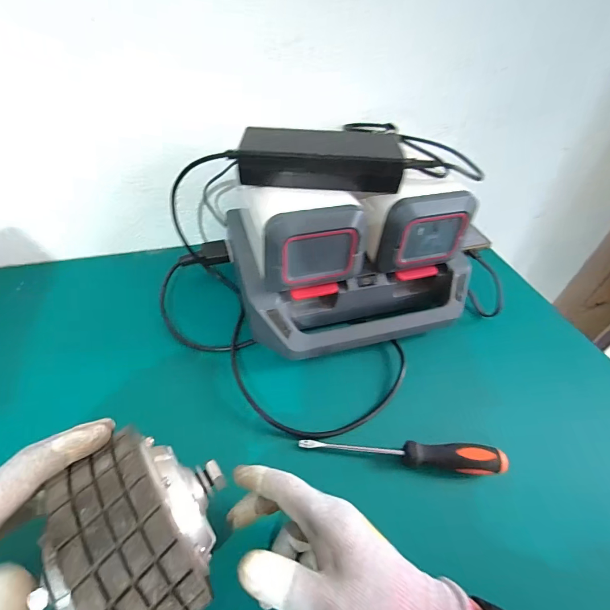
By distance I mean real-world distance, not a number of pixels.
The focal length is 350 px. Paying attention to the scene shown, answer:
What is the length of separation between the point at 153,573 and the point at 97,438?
0.084 meters

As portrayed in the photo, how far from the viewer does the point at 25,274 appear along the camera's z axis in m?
0.488

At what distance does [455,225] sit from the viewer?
15.27 inches

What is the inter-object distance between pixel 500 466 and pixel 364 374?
155 millimetres

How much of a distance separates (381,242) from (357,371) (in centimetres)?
15.3

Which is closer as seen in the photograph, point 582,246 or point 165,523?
point 165,523

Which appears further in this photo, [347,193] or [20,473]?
[347,193]

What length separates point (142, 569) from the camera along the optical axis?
0.601 ft

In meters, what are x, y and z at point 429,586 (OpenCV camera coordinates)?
(0.079, 0.178, 0.225)

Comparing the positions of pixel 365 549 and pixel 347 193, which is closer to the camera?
pixel 365 549

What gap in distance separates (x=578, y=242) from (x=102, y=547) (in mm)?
1139

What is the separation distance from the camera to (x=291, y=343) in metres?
0.379

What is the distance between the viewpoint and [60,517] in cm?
18.5

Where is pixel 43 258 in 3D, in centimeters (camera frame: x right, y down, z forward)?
(-38.9, -7.0, 50.7)

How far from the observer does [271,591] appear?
20.8cm

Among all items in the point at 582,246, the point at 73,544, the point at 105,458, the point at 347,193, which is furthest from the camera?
the point at 582,246

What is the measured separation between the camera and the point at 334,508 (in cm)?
24.2

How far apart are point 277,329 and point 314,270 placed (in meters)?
0.075

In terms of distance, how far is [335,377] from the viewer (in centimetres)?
41.5

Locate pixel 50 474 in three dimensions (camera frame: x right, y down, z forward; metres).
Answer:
(-0.150, 0.099, 0.203)

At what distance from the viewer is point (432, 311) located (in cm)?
44.0

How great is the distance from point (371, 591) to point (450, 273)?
343 millimetres

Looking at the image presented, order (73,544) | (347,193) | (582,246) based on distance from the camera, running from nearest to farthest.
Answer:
(73,544)
(347,193)
(582,246)
